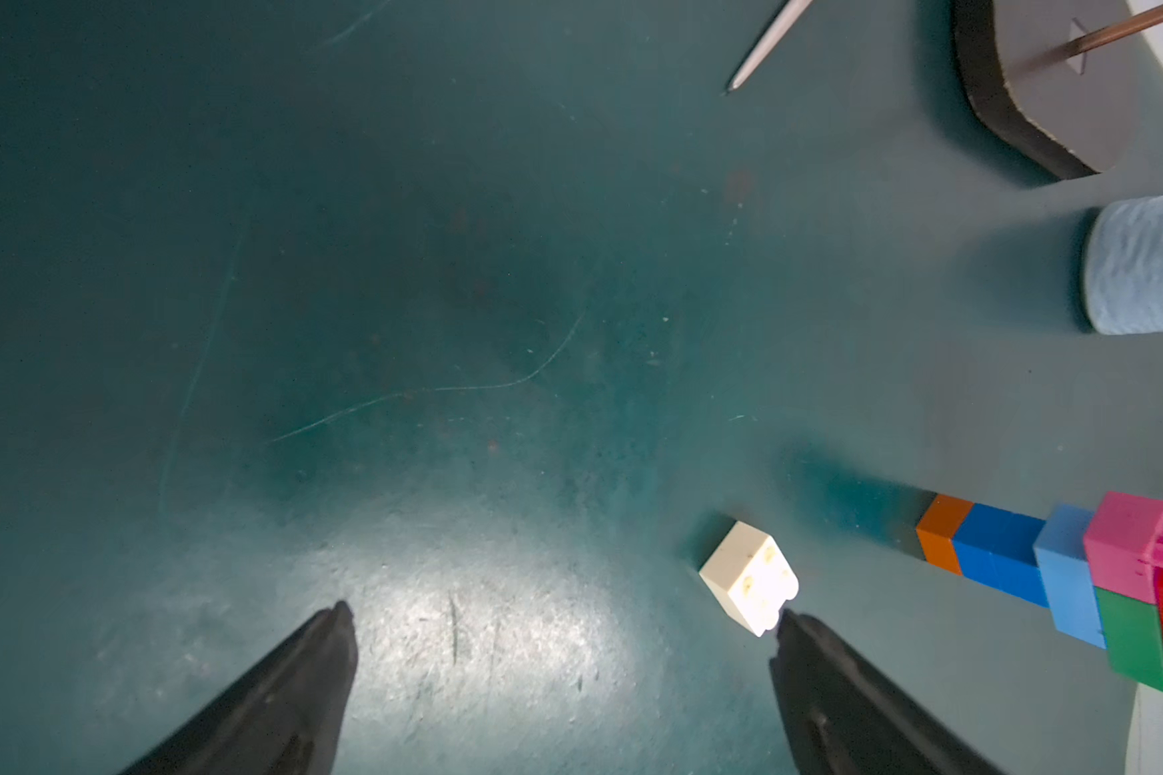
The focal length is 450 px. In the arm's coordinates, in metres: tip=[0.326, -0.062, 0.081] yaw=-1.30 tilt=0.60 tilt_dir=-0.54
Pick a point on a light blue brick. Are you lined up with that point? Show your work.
Light blue brick: pixel (1059, 545)
Going straight down, the gripper lands at: (477, 526)
Offset right in the image ≈ 0.269 m
Offset up in the image ≈ -0.031 m
Image right, in the arm's axes = (cos(yaw), sin(yaw)) = (cos(-1.30), sin(-1.30)) = (0.267, -0.964)
Image up, in the arm's axes = (-sin(yaw), cos(yaw)) = (0.964, 0.267)
Move = offset right × image right + offset up × image up = 0.269 × (0.267, -0.964) + (-0.031) × (0.964, 0.267) = (0.042, -0.268) m
Goal = tip + move = (0.326, -0.062) + (0.042, -0.268) = (0.368, -0.330) m
Length of the move = √(0.042² + (-0.268)²) = 0.271 m
Lined up (within 0.02 m)? 0.271 ≥ 0.02, so no
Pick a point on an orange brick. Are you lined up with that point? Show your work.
Orange brick: pixel (943, 518)
Going straight down, the gripper lands at: (477, 526)
Offset right in the image ≈ 0.287 m
Offset up in the image ≈ -0.038 m
Image right, in the arm's axes = (cos(yaw), sin(yaw)) = (cos(-1.30), sin(-1.30)) = (0.267, -0.964)
Image up, in the arm's axes = (-sin(yaw), cos(yaw)) = (0.964, 0.267)
Move = offset right × image right + offset up × image up = 0.287 × (0.267, -0.964) + (-0.038) × (0.964, 0.267) = (0.040, -0.287) m
Goal = tip + move = (0.326, -0.062) + (0.040, -0.287) = (0.366, -0.349) m
Length of the move = √(0.040² + (-0.287)²) = 0.290 m
Lined up (within 0.02 m)? 0.290 ≥ 0.02, so no
